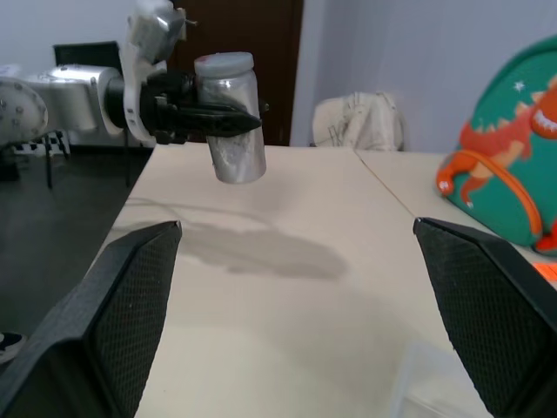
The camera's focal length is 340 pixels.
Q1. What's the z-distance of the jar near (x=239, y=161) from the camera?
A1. 32.2 centimeters.

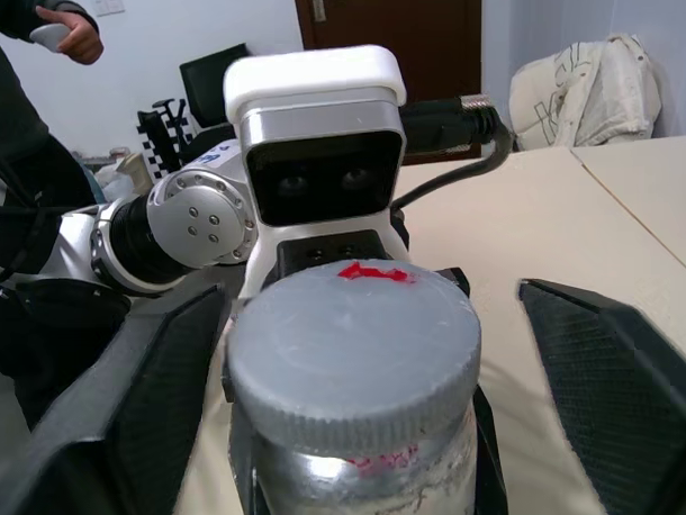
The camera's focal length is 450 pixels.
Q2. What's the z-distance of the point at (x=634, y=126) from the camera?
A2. 89.1 centimeters.

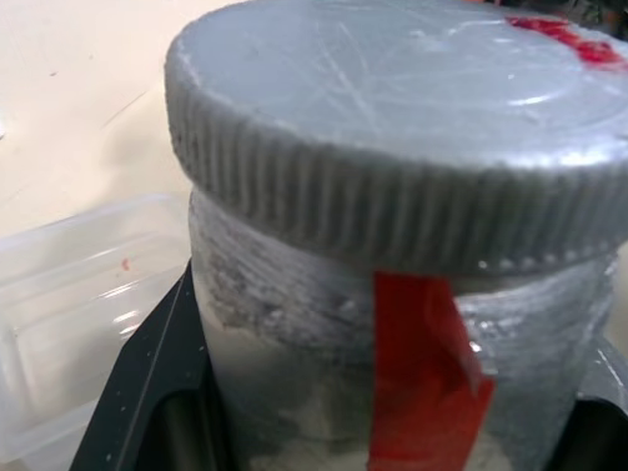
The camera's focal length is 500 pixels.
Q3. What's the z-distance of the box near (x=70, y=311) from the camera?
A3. 24.5 centimeters.

